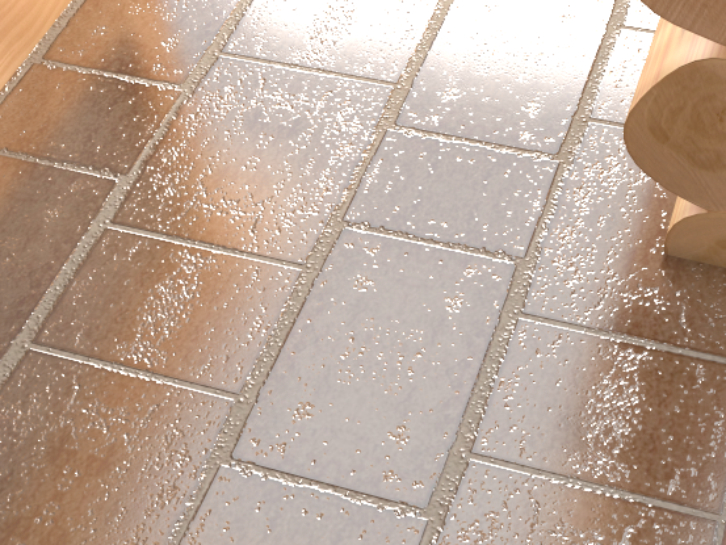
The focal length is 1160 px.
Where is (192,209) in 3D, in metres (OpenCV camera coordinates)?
(-0.33, -0.12, 2.29)

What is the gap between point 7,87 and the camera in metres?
2.58

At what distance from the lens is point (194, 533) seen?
1.83 m

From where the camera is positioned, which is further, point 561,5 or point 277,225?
point 561,5

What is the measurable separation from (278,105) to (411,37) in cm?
34

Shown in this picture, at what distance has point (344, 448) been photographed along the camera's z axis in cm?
190

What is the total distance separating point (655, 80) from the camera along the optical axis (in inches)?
72.3

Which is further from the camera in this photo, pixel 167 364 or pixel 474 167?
pixel 474 167

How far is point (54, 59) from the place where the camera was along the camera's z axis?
2629 mm

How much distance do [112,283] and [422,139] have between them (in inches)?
26.3

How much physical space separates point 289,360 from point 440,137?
23.8 inches

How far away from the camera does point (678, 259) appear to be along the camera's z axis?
82.2 inches

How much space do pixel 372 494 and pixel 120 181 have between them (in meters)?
0.89

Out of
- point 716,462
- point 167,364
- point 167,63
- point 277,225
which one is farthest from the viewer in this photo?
point 167,63

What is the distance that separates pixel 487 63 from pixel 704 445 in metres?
1.01

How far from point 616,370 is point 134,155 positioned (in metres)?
1.08

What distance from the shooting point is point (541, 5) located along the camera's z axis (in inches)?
102

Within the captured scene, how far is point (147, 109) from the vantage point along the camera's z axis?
2.49 meters

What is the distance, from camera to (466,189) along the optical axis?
225cm

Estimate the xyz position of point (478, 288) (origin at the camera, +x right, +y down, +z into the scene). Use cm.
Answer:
(21, 3, 209)

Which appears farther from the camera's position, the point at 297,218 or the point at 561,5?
the point at 561,5

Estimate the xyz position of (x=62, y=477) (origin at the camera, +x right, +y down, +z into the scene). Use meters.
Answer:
(-0.49, 0.34, 1.92)

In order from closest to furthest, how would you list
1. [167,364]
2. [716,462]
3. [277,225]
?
[716,462] → [167,364] → [277,225]
